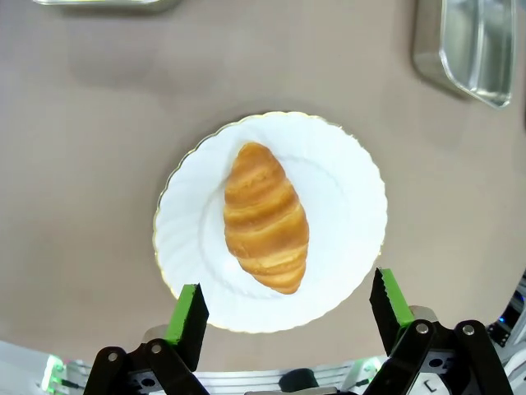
10 centimetres wide hole, the bread pass or not
Answer yes or no.
Yes.
What's the span of the bread along its longest direction in centimeters? Roughly is fine.
Maybe 12 centimetres.
